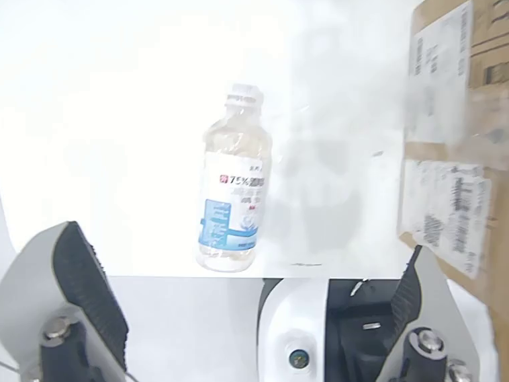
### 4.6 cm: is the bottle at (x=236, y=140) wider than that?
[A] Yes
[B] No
A

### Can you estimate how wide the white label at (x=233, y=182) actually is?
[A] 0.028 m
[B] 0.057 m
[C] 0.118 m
B

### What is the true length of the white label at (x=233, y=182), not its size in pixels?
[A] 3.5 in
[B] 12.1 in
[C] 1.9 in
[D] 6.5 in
A

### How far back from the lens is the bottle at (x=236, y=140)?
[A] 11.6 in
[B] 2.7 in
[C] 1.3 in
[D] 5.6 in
A

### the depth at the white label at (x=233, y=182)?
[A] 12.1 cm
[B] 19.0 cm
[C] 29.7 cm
C

